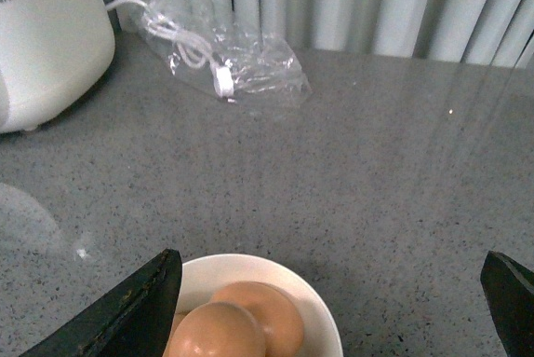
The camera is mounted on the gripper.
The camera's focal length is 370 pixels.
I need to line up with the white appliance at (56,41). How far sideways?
Left by 21.8 centimetres
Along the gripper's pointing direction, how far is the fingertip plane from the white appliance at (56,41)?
Roughly 26.1 centimetres
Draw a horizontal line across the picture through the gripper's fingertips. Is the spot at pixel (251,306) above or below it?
Below
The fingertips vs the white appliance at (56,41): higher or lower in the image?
Lower
